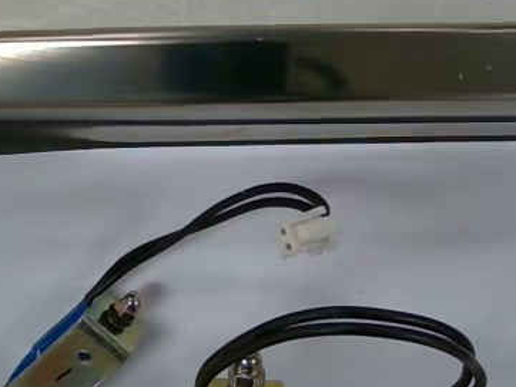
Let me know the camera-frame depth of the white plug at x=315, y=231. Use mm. around 125 millimeters
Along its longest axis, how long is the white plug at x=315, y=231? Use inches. around 0.5 inches
